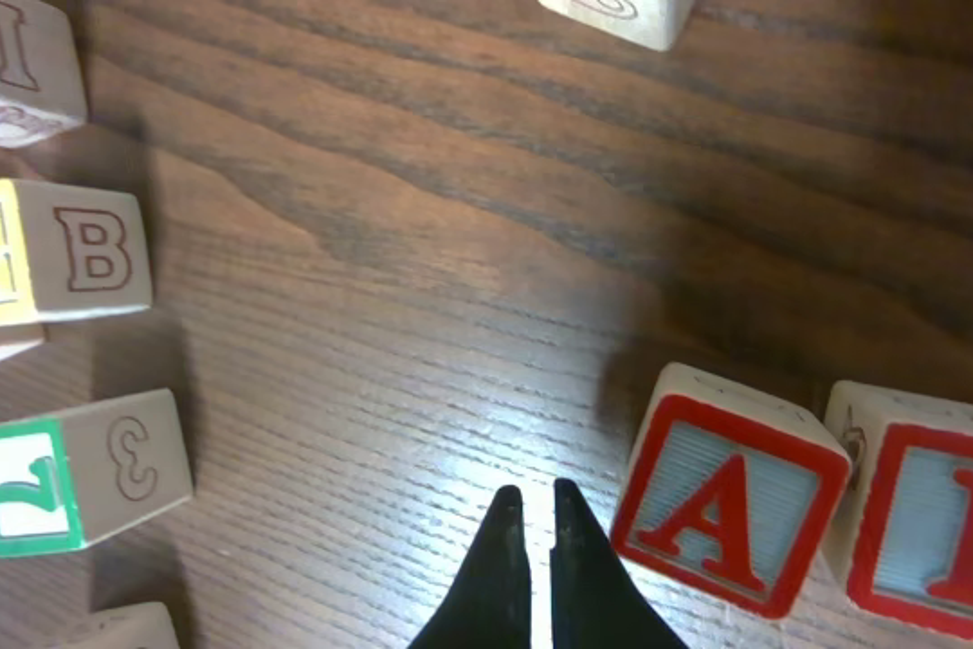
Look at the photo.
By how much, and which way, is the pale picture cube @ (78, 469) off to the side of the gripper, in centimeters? left: 9.8 cm
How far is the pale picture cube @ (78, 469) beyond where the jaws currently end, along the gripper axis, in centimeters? about 2.9 cm
